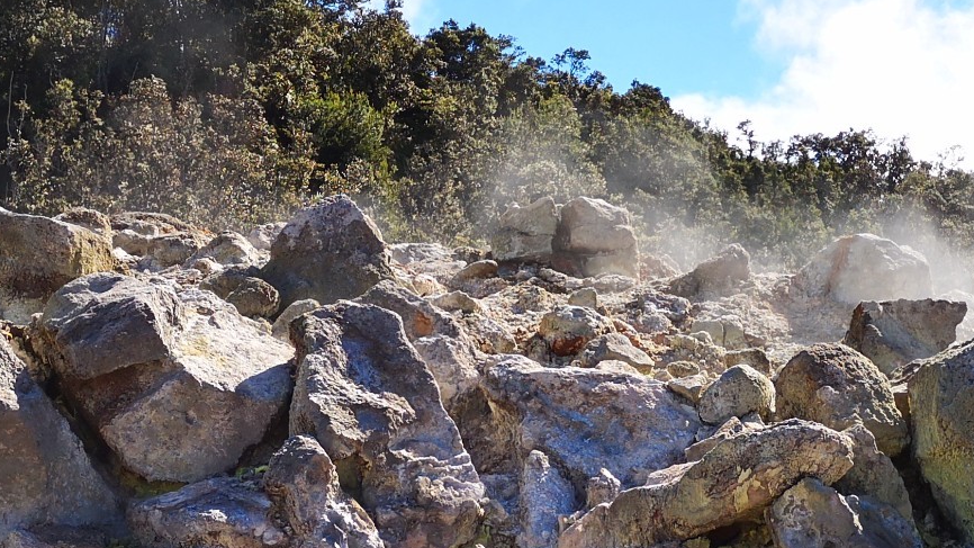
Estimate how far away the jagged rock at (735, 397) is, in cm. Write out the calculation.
Edge pixels: (699, 397), (775, 397)
Physical size ≈ 36.3 cm
Apparent size = 775 - 699 = 76 px
Focal length ≈ 1520 px
Depth = focal length * physical size / apparent size = 1520 * 36.3 / 76 = 726.0 cm
